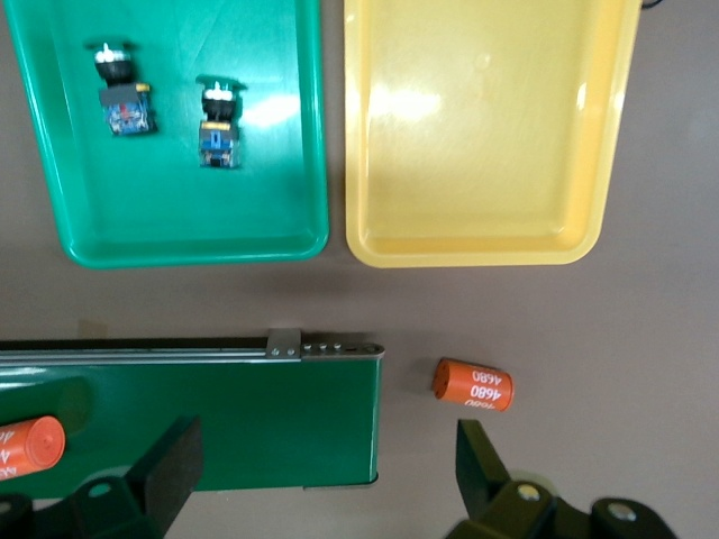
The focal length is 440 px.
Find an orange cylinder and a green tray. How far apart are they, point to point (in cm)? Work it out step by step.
Orange cylinder: pixel (467, 384), depth: about 48.5 cm
Green tray: pixel (136, 202), depth: about 42.5 cm
Gap across the image: about 39.2 cm
Depth gap = 48.5 - 42.5 = 6.0 cm
Straight-line distance = sqrt(gap across the image^2 + depth gap^2) = sqrt(39.2^2 + 6.0^2) = 39.7 cm
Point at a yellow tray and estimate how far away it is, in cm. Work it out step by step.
Position in the image: (485, 103)
Edges: (347, 133), (617, 133)
Size in pixels = 617 - 347 = 270 px
True size: about 26.5 cm
Depth = focal length * true size / size in pixels = 440 * 26.5 / 270 = 43.2 cm
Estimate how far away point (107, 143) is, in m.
0.407
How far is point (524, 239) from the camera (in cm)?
47.2
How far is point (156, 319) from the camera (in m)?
0.461
